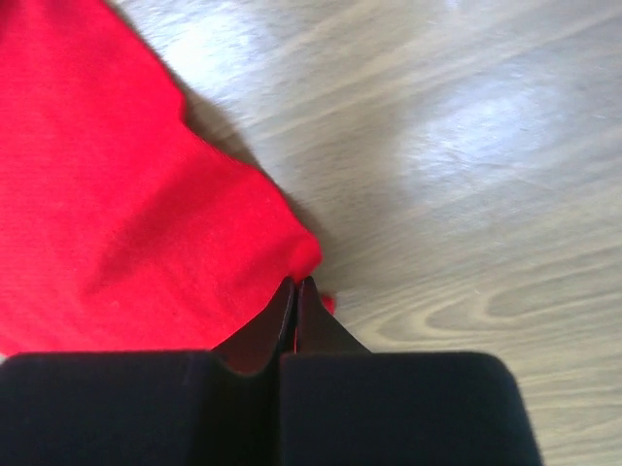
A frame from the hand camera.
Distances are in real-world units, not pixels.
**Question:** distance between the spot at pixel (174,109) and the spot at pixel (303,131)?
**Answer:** 1.6 inches

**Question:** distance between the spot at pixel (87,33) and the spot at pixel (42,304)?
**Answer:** 4.6 inches

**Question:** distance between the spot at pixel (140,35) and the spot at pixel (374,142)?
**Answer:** 3.1 inches

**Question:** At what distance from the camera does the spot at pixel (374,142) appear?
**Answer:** 4.8 inches

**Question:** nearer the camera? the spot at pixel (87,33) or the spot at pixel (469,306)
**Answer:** the spot at pixel (87,33)

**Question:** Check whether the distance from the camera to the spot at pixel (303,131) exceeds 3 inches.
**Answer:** yes

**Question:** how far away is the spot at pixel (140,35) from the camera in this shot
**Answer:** 4.5 inches

